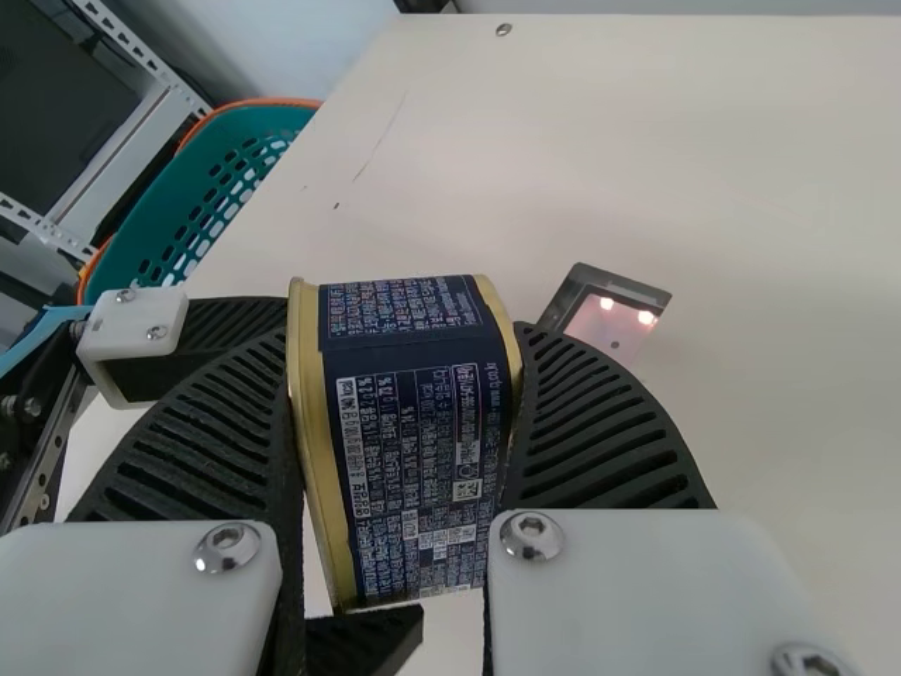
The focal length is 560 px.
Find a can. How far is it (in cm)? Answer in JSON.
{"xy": [404, 366], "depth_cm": 10.4}
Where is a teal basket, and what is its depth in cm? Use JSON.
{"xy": [214, 175], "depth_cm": 79.5}
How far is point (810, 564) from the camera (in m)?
0.215
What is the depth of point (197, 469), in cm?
7.9
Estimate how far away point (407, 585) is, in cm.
12.6
